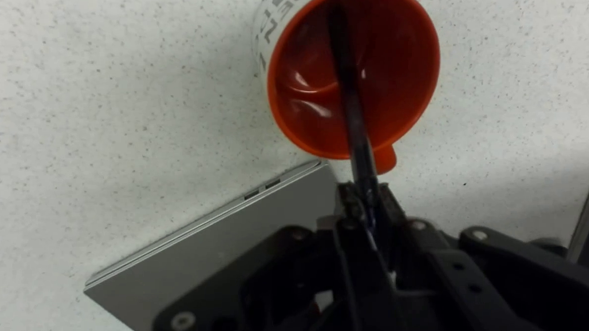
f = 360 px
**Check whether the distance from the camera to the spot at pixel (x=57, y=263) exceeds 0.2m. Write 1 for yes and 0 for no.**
1

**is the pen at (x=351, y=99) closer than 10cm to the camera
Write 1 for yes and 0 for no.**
0

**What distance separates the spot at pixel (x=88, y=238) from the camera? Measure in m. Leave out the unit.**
0.303

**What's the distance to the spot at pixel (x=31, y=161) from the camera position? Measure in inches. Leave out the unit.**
10.3

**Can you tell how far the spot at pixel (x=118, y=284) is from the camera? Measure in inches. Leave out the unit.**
12.2

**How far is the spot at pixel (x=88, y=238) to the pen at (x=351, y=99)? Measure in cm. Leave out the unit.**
25.4

